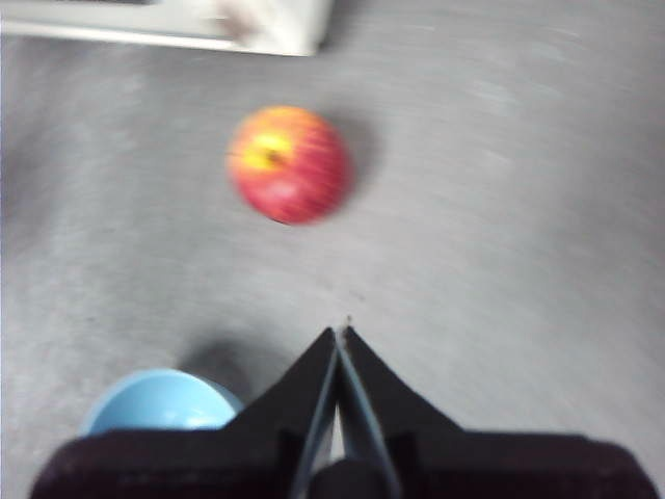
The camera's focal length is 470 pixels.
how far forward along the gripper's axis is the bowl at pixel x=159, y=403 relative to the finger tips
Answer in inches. 5.8 inches along the approach axis.
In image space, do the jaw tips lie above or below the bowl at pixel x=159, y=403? The jaw tips appear above the bowl at pixel x=159, y=403 in the picture.
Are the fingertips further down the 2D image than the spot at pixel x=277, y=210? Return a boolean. True.
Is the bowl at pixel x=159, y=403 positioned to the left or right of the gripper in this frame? Left, as far as I can tell.
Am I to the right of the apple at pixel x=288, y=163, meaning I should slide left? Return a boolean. True
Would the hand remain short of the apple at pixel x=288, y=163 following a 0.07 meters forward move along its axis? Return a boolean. True
